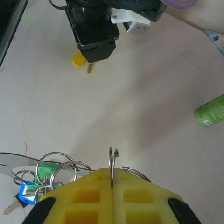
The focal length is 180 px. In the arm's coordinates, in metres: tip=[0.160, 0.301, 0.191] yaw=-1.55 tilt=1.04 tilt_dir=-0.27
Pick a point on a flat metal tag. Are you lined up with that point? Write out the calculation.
Flat metal tag: at (5, 162)
Spot straight below the gripper: (51, 197)
Offset right in the picture ≈ -0.062 m
Offset up in the picture ≈ 0.037 m
Picture right, in the arm's axes = (cos(yaw), sin(yaw)) = (cos(-1.55), sin(-1.55)) = (0.021, -1.000)
Picture up, in the arm's axes = (-sin(yaw), cos(yaw)) = (1.000, 0.021)
Move = offset right * picture right + offset up * picture up = -0.062 * (0.021, -1.000) + 0.037 * (1.000, 0.021) = (0.036, 0.063) m
Target = tip + move = (0.160, 0.301) + (0.036, 0.063) = (0.196, 0.364) m
Length of the move = sqrt(0.036^2 + 0.063^2) = 0.073 m
Lined up (within 0.02 m)? 0.073 >= 0.02, so no
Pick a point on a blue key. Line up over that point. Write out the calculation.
Blue key: at (26, 193)
Spot straight below the gripper: (51, 197)
Offset right in the picture ≈ -0.032 m
Offset up in the picture ≈ 0.001 m
Picture right, in the arm's axes = (cos(yaw), sin(yaw)) = (cos(-1.55), sin(-1.55)) = (0.021, -1.000)
Picture up, in the arm's axes = (-sin(yaw), cos(yaw)) = (1.000, 0.021)
Move = offset right * picture right + offset up * picture up = -0.032 * (0.021, -1.000) + 0.001 * (1.000, 0.021) = (0.000, 0.032) m
Target = tip + move = (0.160, 0.301) + (0.000, 0.032) = (0.160, 0.333) m
Length of the move = sqrt(0.000^2 + 0.032^2) = 0.032 m
Lined up before the move (within 0.02 m)? 0.032 >= 0.02, so no
